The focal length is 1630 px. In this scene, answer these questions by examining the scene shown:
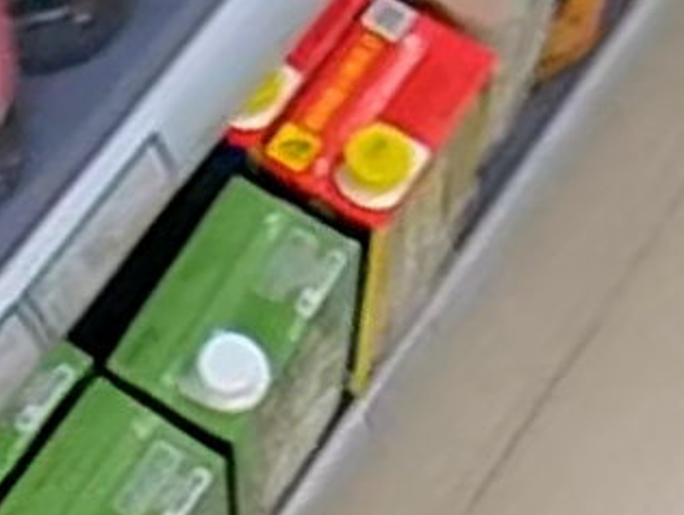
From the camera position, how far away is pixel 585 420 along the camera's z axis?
36.94 inches

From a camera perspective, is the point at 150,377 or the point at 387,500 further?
the point at 387,500

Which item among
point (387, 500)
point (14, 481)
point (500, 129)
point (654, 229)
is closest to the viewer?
point (14, 481)

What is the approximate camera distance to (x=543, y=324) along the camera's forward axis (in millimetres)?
927

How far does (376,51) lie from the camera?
0.65 m

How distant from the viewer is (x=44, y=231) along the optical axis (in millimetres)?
453

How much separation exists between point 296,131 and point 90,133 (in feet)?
0.60

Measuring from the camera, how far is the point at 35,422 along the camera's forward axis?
585 millimetres

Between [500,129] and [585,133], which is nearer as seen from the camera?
[500,129]

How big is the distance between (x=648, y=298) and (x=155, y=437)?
1.521 feet

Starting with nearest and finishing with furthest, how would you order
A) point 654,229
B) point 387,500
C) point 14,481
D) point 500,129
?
point 14,481
point 500,129
point 387,500
point 654,229

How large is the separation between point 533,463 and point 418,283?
0.656 feet

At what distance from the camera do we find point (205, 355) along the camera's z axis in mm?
580

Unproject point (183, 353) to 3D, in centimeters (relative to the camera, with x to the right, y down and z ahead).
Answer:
(-5.8, 3.5, 59.5)

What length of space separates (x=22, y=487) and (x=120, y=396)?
0.05 metres

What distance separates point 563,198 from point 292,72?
322 millimetres

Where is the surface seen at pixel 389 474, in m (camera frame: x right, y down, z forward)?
(0.026, 0.116, 0.870)

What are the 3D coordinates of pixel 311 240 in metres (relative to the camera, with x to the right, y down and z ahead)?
(-0.012, -0.007, 0.616)

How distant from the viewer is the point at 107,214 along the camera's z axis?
0.47m

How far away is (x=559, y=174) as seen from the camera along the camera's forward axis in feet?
2.98

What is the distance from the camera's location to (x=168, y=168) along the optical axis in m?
0.48

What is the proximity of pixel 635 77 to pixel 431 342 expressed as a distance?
0.706ft

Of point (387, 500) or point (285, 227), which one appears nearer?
point (285, 227)
